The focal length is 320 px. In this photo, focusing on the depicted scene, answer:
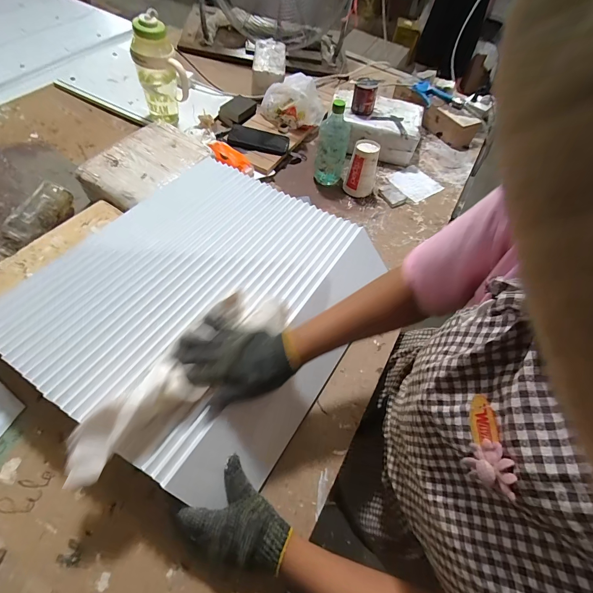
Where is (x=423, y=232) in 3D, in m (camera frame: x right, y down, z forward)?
(0.322, -0.161, 0.807)

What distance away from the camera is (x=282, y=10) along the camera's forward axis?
1.241m

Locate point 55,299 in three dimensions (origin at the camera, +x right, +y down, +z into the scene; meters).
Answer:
(-0.409, 0.005, 0.539)

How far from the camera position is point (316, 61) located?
4.032 feet

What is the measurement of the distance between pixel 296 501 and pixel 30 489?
1.288 feet

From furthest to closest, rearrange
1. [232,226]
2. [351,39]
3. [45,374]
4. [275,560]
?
[351,39], [232,226], [45,374], [275,560]

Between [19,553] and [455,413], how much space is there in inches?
23.14

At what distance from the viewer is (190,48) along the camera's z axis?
1.146 meters

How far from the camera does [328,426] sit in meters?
0.539

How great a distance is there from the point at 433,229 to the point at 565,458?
0.716 meters

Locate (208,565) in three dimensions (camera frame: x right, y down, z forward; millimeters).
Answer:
(-122, 373, 440)

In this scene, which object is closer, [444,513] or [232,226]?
[444,513]

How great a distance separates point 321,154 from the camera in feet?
2.679

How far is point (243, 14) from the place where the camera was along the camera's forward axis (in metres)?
1.299

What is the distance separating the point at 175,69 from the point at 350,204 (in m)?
0.569

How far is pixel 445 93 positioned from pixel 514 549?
1.238 meters

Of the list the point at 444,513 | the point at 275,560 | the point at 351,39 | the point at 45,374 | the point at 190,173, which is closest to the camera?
the point at 444,513

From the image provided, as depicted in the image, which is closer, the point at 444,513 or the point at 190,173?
the point at 444,513

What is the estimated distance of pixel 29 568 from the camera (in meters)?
0.421

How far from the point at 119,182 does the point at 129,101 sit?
430 millimetres

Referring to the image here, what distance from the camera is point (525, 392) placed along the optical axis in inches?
7.83

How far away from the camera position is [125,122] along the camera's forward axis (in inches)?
36.86
